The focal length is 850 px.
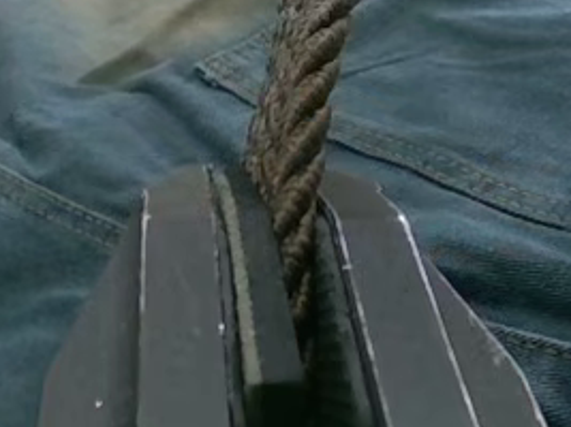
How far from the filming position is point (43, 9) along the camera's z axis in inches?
17.91

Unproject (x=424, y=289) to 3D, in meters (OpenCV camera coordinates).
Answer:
(0.011, 0.006, 0.070)

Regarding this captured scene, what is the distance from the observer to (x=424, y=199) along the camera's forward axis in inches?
11.24

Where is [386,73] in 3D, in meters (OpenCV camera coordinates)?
(0.041, -0.059, 0.351)

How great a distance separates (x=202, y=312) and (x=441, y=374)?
0.062 ft

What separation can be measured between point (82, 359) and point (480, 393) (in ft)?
0.099

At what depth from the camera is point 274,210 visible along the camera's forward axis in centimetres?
7.8

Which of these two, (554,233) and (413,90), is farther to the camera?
(413,90)

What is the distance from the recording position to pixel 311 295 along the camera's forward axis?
73 millimetres

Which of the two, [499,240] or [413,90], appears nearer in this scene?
[499,240]

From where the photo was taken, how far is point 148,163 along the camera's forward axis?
31.6cm

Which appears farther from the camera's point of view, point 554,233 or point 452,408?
point 554,233

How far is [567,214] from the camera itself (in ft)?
0.882

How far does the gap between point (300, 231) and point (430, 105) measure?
0.856 ft

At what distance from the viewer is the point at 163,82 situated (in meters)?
0.360

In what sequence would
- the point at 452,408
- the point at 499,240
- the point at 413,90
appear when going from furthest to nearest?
the point at 413,90 → the point at 499,240 → the point at 452,408

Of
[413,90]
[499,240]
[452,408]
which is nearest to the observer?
[452,408]

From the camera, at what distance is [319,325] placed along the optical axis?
0.228 ft

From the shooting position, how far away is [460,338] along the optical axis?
2.65 inches

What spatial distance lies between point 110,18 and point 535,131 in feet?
0.760

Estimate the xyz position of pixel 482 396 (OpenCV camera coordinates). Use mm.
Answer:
(14, 14, 64)
